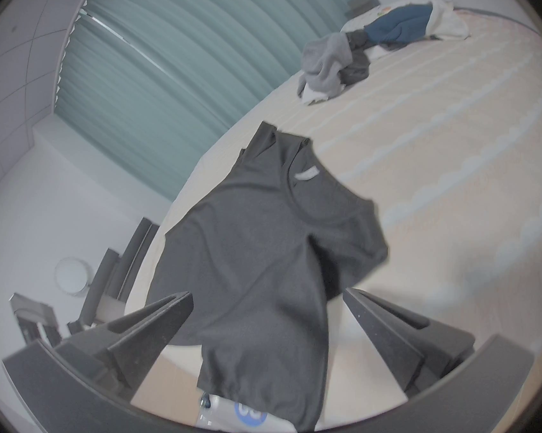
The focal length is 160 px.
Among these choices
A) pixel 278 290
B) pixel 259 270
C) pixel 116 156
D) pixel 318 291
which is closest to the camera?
pixel 318 291

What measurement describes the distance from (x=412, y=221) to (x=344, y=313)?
0.090m

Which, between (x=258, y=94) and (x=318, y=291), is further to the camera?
(x=258, y=94)

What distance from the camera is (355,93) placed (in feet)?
0.860

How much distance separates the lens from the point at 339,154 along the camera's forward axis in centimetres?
21.1

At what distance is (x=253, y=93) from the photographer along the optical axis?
1.270 m

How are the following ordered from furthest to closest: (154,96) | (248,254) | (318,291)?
(154,96) > (248,254) > (318,291)

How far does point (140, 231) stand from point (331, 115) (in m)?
2.493

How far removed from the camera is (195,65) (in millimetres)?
1045

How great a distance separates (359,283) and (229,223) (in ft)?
0.762

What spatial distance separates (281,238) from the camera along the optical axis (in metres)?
0.194

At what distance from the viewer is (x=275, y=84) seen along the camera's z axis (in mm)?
1209

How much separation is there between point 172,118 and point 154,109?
243mm

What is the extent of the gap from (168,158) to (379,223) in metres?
2.325

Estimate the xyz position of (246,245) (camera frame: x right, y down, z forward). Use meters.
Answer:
(-0.035, 0.041, 0.232)

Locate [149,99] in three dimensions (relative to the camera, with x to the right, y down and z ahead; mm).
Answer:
(-1265, -1225, 1233)

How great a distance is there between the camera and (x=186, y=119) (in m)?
1.446

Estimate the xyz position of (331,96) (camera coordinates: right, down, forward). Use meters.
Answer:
(0.140, -0.269, 0.311)

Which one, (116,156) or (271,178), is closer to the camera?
(271,178)

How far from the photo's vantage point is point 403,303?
87mm

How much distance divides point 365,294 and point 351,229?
7.2 cm

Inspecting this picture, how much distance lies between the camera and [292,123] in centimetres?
38.3

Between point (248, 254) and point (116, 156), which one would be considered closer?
point (248, 254)
